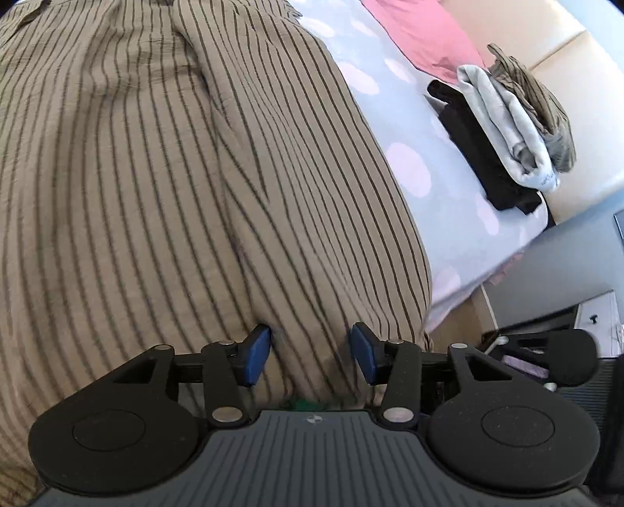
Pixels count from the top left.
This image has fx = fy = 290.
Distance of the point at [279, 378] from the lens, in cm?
~14.4cm
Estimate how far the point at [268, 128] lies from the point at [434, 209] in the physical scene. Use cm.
~19.1cm
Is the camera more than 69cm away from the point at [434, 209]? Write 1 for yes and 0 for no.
0
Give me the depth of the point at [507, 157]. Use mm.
~351mm
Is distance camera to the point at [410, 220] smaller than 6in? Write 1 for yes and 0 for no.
0
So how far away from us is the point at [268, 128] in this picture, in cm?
~19.4cm
